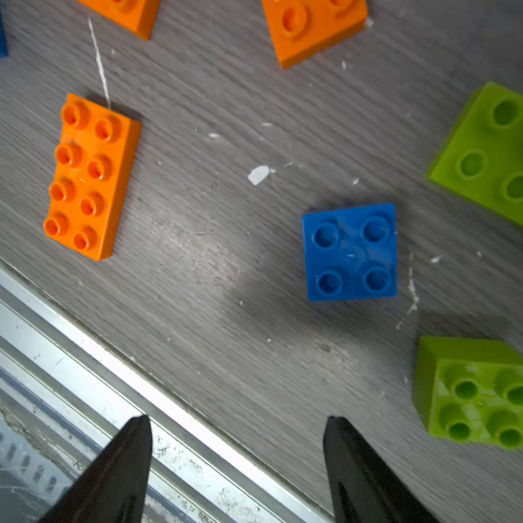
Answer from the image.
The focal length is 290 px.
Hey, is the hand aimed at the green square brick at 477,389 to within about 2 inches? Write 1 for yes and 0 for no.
0
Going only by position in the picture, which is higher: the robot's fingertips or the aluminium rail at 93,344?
The aluminium rail at 93,344
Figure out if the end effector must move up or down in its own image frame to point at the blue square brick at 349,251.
Up
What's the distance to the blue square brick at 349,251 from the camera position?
About 4.1 inches
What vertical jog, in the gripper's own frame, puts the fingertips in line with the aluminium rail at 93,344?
Down 0.9 inches
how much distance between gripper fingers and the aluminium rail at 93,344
About 4.3 inches
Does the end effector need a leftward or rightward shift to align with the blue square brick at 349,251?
Right
